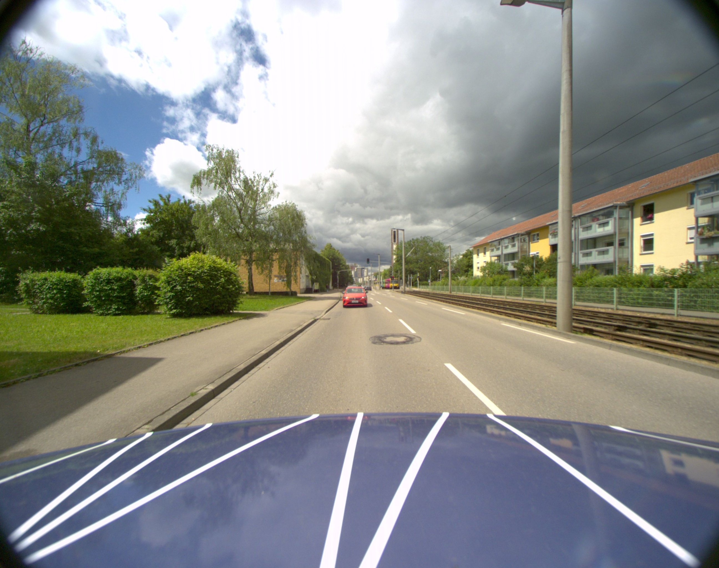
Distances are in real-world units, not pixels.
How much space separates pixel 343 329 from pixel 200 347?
4.69 m

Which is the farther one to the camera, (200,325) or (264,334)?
(200,325)

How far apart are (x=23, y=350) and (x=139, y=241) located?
21.2 m

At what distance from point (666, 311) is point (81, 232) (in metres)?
34.0

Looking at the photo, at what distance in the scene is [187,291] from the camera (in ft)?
31.8

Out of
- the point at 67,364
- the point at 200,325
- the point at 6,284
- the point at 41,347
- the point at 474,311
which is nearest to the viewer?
the point at 67,364

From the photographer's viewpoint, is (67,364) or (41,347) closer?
(67,364)

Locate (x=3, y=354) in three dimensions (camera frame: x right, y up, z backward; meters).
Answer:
(-7.52, -1.43, -5.32)

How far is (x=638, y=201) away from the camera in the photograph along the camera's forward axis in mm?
22275

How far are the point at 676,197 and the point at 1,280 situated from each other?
48.1 metres

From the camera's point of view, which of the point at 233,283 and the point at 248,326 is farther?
the point at 233,283

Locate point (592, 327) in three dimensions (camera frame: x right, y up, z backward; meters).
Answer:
(8.36, -1.47, -9.12)

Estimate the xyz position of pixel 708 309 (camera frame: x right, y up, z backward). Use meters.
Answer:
(15.31, -1.02, -11.13)

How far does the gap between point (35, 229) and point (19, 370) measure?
17.9 m

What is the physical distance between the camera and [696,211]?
1720cm

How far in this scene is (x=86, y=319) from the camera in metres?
10.3

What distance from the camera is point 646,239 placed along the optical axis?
75.6 feet

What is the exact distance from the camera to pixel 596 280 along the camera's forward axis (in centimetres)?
1638

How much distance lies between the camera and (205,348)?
21.0ft

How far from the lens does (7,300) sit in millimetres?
16402

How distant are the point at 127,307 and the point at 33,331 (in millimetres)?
3741

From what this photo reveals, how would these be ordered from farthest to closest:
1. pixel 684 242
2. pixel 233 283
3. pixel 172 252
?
pixel 172 252
pixel 684 242
pixel 233 283

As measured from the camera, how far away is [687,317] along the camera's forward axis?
10.3m
